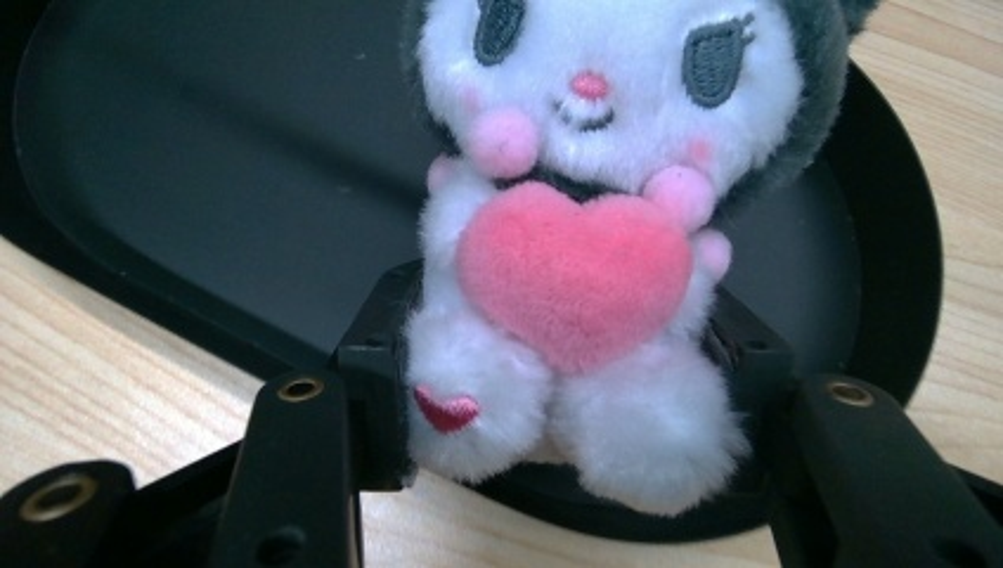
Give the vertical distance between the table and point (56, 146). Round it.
approximately 0 cm
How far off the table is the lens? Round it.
approximately 16 cm
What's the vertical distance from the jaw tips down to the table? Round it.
approximately 5 cm
